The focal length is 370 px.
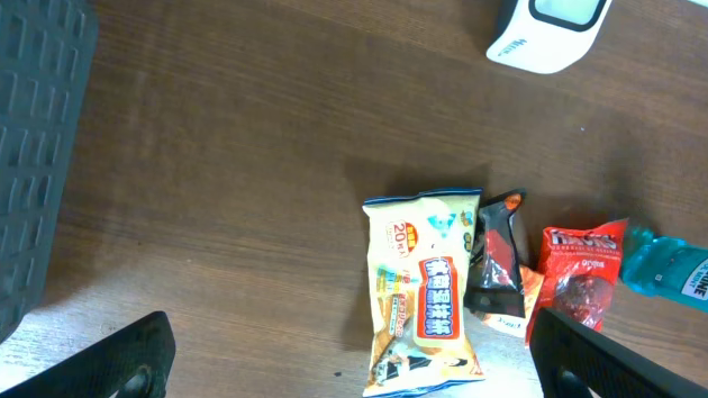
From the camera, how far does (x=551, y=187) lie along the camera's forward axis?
0.427 metres

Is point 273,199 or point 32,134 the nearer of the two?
point 32,134

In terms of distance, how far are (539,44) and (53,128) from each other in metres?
0.460

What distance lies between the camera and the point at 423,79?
15.69 inches

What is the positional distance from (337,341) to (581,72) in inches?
16.49

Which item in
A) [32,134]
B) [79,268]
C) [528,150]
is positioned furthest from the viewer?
[528,150]

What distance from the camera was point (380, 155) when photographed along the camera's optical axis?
0.398m

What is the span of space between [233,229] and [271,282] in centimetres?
7.0

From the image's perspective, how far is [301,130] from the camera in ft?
1.265

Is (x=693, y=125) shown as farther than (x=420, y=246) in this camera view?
Yes

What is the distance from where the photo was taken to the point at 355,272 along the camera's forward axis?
0.404 m

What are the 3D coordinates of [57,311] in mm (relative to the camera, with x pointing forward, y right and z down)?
(366, -300, 115)

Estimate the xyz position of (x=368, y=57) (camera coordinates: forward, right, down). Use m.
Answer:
(0.389, 0.015, -0.150)

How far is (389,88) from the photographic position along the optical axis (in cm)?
39.4

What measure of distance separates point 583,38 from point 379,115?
0.694ft

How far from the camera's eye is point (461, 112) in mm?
407

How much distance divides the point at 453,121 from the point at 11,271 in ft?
1.433

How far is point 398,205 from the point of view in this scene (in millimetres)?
372

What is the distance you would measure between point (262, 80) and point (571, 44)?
0.311 metres

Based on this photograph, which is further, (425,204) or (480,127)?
(480,127)

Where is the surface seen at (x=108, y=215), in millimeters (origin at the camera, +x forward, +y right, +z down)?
(366, -248, 16)

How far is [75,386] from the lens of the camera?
6.3 cm

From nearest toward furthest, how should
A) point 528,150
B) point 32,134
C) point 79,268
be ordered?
1. point 32,134
2. point 79,268
3. point 528,150
